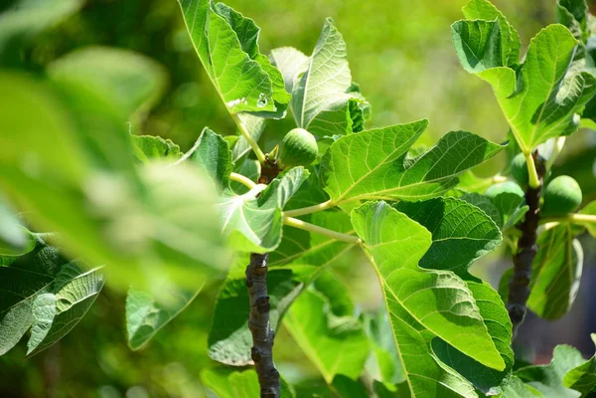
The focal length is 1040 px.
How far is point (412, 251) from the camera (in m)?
0.589
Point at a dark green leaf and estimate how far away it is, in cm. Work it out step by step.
Position in the image: (555, 273)
Endpoints: (547, 318), (564, 224)
Apparent size = √((564 − 547)² + (318 − 224)²) = 96 px
Actual size ≈ 7.8 cm
Distance = focal length × actual size / apparent size = 1040 × 7.8 / 96 = 84.5 cm
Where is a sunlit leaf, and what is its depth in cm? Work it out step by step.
Position in the image: (392, 168)
Endpoints: (321, 172), (502, 148)
Apparent size = √((502 − 321)² + (172 − 148)²) = 183 px
Actual size ≈ 11.2 cm
Distance = focal length × actual size / apparent size = 1040 × 11.2 / 183 = 63.7 cm
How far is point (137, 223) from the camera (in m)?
0.366
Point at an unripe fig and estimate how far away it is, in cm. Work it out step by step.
Position in the image: (561, 196)
Endpoints: (546, 214), (574, 180)
Apparent size = √((574 − 546)² + (214 − 180)²) = 44 px
Actual size ≈ 3.1 cm
Distance = focal length × actual size / apparent size = 1040 × 3.1 / 44 = 73.3 cm
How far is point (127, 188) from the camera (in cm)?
36.7
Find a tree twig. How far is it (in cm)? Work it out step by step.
Position in the image: (524, 251)
Endpoints: (515, 334), (536, 151)
Apparent size = √((536 − 515)² + (334 − 151)²) = 184 px
Actual size ≈ 13.4 cm
Distance = focal length × actual size / apparent size = 1040 × 13.4 / 184 = 75.7 cm
